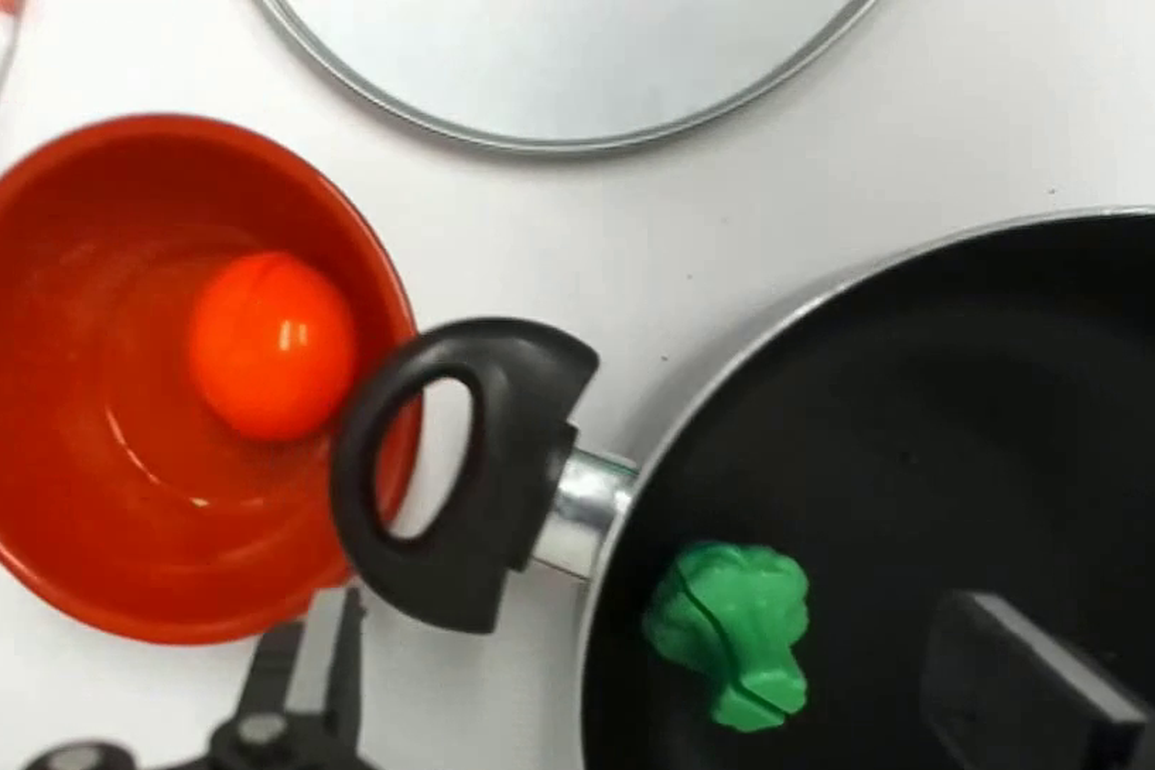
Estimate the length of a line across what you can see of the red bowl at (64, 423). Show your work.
True size ≈ 16.1 cm
Edges: (86, 624), (226, 123)
Size in pixels = √((226 - 86)² + (624 - 123)²) = 520 px
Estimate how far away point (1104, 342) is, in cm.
31.3
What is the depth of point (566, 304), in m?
0.354
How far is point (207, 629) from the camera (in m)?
0.331
